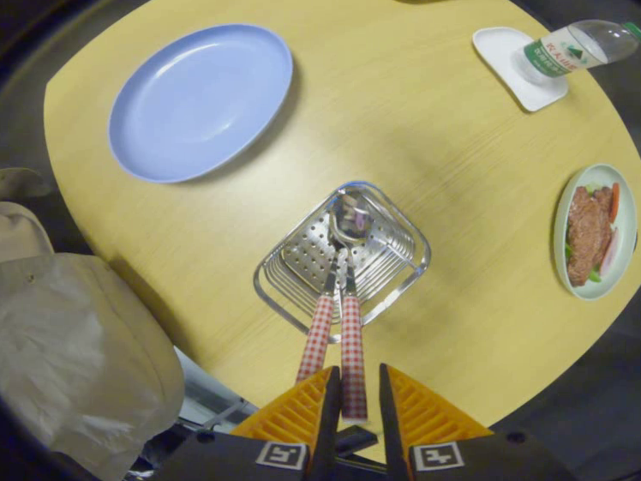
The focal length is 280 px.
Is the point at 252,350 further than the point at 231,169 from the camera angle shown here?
Yes

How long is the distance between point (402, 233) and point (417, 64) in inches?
8.61

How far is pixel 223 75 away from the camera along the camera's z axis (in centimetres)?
24.3

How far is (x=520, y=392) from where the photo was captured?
296 millimetres

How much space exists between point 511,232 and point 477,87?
0.198 m

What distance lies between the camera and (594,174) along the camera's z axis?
222 millimetres

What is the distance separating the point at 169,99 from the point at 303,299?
307 millimetres

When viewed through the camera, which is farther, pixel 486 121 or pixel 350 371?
pixel 486 121

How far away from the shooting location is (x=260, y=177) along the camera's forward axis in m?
0.275

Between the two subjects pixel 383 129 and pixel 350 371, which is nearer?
pixel 350 371

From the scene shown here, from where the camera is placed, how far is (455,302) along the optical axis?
28.2cm

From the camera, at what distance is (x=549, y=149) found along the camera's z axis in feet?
0.781

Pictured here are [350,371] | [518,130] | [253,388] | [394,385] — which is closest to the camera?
[394,385]

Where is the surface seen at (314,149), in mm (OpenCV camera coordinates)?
(-8, -103, 266)

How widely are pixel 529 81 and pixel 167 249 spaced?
0.491m

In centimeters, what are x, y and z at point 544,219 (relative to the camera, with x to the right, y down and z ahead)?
(25.9, -3.5, 25.3)

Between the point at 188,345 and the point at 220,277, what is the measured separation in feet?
0.410

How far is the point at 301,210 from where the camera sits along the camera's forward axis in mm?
277

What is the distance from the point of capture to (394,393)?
0.102 meters

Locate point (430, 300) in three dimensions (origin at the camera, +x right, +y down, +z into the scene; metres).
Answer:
(0.120, 0.075, 0.284)

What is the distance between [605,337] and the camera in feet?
1.451

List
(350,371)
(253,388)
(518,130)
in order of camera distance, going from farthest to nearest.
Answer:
1. (253,388)
2. (518,130)
3. (350,371)

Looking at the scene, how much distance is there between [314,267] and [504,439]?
0.230 metres
